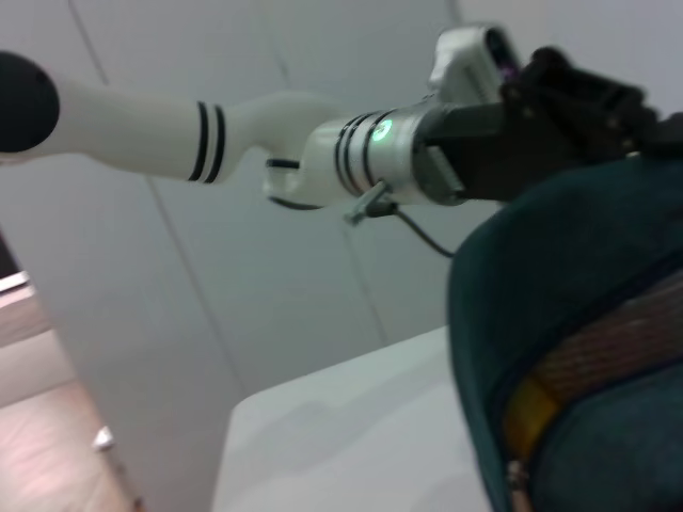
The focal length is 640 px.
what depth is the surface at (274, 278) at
129 centimetres
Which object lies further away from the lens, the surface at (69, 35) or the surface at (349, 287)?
the surface at (349, 287)
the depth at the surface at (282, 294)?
130 centimetres
